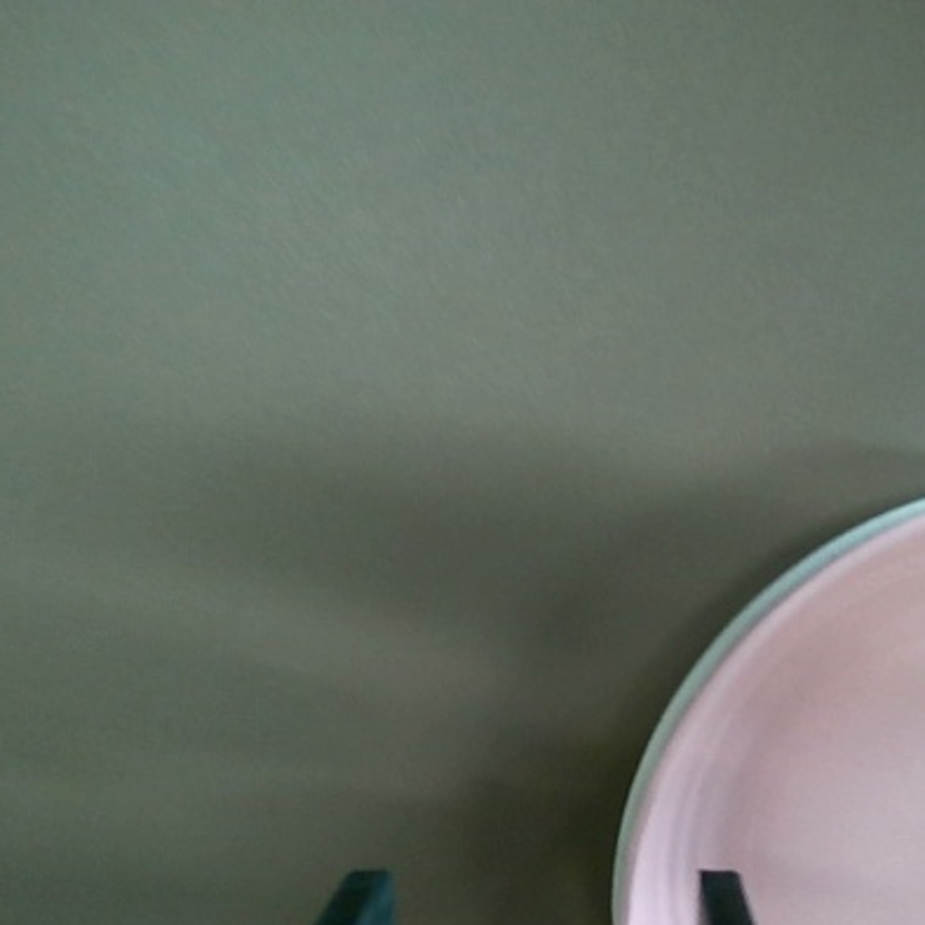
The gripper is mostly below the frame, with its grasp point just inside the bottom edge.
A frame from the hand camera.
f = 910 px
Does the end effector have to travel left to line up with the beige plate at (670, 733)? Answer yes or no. No
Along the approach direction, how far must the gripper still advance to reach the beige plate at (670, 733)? Around 5.0 centimetres forward.
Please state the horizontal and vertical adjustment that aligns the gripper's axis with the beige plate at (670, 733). Shift 2.7 centimetres right and 2.1 centimetres up.
